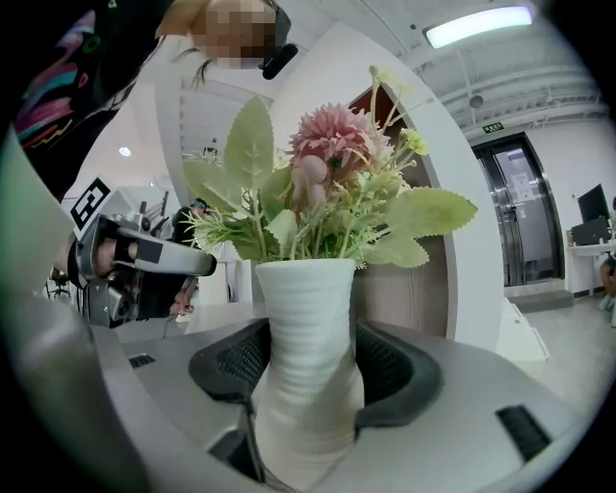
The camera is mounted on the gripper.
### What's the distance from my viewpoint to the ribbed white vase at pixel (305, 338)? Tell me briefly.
Its depth is about 75 millimetres.

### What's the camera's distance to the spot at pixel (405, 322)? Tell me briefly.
It's about 287 millimetres away.

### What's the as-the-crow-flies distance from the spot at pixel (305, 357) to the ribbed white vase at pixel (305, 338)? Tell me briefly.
Just about 14 millimetres.

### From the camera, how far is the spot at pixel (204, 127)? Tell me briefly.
About 1608 millimetres from the camera.

